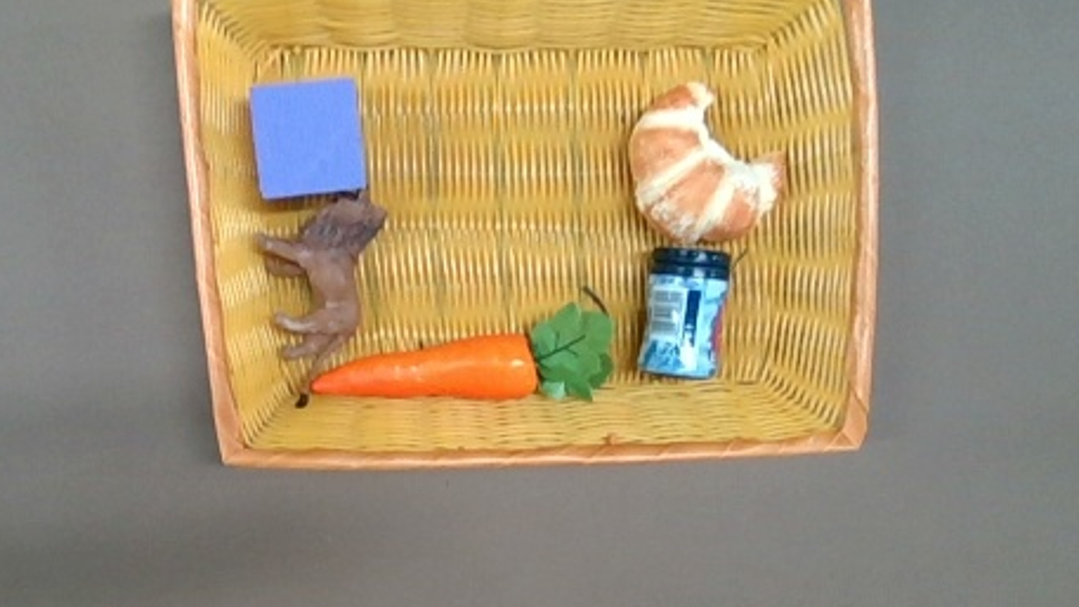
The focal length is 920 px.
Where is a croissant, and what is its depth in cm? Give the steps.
Pixel: (700, 192)
Opposite edges: (640, 121), (754, 221)
Span in the image = √((754 - 640)² + (221 - 121)²) = 152 px
Physical span ≈ 9.1 cm
Depth = focal length × physical span / span in the image = 920 × 9.1 / 152 = 55.1 cm
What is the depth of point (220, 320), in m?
0.529
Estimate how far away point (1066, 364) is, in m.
0.608
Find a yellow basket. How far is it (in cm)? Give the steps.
Pixel: (506, 74)
Opposite edges: (194, 219), (877, 201)
Span in the image = √((877 - 194)² + (219 - 201)²) = 683 px
Physical span ≈ 39.5 cm
Depth = focal length × physical span / span in the image = 920 × 39.5 / 683 = 53.2 cm
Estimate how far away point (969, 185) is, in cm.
58.8
